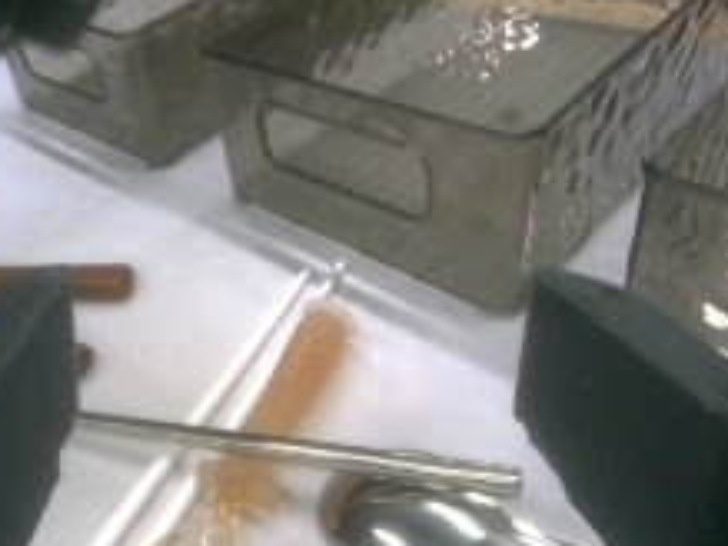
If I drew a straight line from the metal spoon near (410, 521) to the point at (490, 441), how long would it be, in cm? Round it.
4cm
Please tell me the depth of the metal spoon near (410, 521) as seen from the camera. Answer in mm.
210mm
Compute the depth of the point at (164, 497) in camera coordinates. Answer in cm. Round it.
22cm
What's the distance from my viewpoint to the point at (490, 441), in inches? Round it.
9in
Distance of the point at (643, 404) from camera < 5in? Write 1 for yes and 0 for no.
1
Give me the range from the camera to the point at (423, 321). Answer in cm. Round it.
28cm
